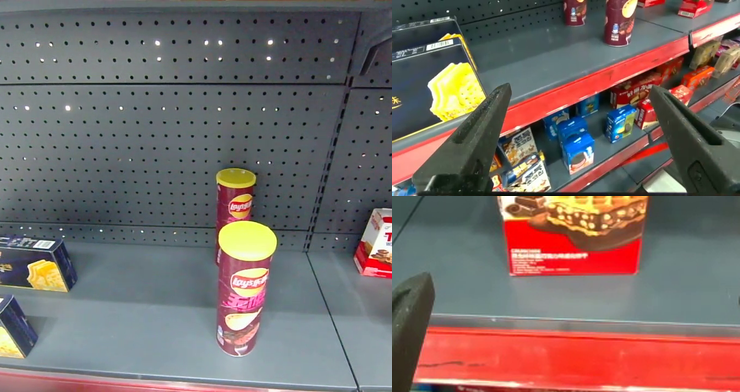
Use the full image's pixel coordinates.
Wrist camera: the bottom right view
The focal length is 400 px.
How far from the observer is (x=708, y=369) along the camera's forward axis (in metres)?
0.249

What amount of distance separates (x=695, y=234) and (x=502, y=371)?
19.0 cm

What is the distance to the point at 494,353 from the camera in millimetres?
254

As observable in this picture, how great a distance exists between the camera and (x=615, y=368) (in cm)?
25.2

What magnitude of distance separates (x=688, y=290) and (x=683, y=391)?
0.068 meters

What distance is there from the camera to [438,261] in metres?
0.301

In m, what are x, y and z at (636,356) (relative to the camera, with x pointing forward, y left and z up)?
(0.250, -0.043, -0.039)

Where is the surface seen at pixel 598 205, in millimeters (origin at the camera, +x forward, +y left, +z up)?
(254, -20, 56)

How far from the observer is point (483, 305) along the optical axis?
0.861ft

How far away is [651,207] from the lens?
361mm

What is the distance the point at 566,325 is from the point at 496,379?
0.188 feet

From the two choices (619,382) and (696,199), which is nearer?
(619,382)

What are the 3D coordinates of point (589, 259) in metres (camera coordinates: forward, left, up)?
(0.278, -0.016, 0.024)

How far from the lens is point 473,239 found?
1.066 feet

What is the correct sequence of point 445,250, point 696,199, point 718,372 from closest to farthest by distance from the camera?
point 718,372
point 445,250
point 696,199

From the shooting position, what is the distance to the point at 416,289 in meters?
0.109

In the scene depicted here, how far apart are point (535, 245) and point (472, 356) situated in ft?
0.279

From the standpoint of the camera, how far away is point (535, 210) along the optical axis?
25.7 centimetres

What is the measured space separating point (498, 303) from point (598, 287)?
0.070m

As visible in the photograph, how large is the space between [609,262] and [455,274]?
0.364 feet

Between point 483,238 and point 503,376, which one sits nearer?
point 503,376

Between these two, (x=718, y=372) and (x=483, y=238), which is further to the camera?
(x=483, y=238)

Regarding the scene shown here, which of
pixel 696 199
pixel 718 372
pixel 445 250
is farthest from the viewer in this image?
pixel 696 199
